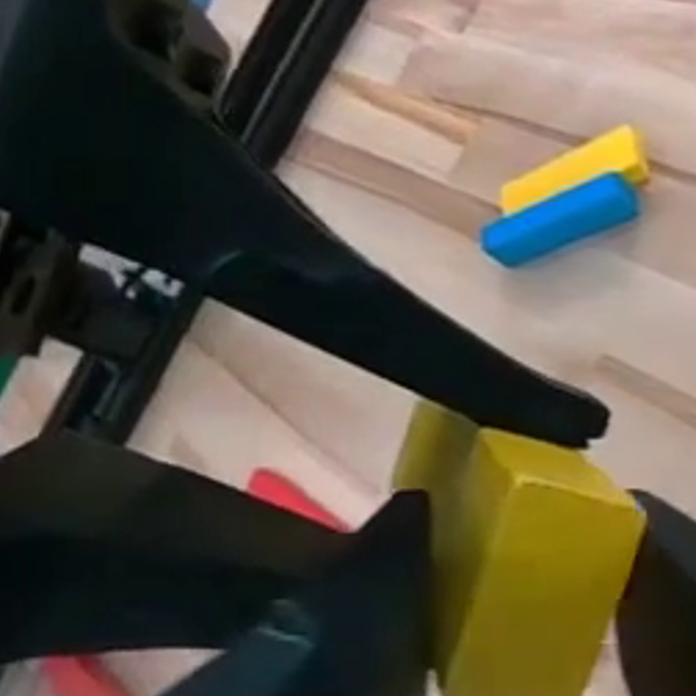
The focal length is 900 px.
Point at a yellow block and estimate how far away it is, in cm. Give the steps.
Pixel: (609, 153)
Edge pixels: (512, 181), (641, 152)
Apparent size = sqrt((641 - 512)^2 + (181 - 152)^2) = 132 px
Actual size ≈ 6.9 cm
Depth = focal length * actual size / apparent size = 900 * 6.9 / 132 = 47.0 cm
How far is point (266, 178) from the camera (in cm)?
10.0
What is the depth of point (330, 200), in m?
0.57
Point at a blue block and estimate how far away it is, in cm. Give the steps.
Pixel: (589, 208)
Edge pixels: (486, 253), (635, 189)
Apparent size = sqrt((635 - 486)^2 + (253 - 189)^2) = 162 px
Actual size ≈ 7.9 cm
Depth = focal length * actual size / apparent size = 900 * 7.9 / 162 = 43.9 cm
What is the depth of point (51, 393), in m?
0.70
